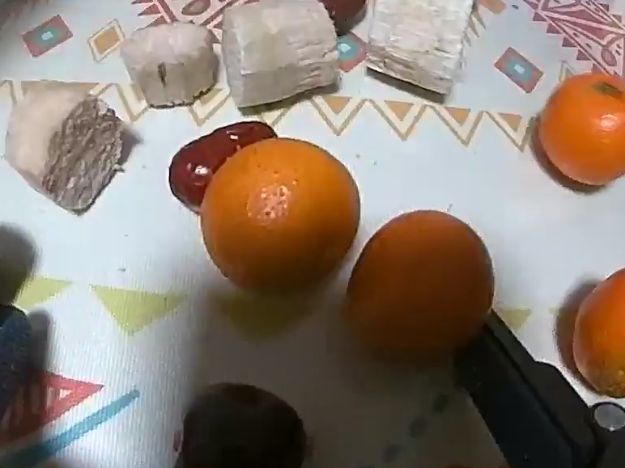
How wide must the gripper open to fit around the round fruit at (281, 205)? -> 3.3 cm, roughly.
